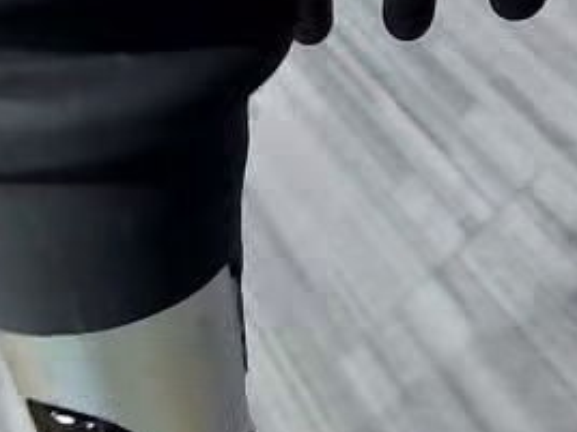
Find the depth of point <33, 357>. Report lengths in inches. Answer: 2.7 inches
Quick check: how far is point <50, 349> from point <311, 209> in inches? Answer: 27.7 inches
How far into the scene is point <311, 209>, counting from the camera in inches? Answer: 30.3 inches
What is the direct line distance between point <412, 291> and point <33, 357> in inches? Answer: 25.1 inches
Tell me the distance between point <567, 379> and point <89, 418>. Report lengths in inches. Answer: 23.6 inches
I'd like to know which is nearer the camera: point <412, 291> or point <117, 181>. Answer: Point <117, 181>
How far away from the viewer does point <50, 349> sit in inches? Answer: 2.7 inches
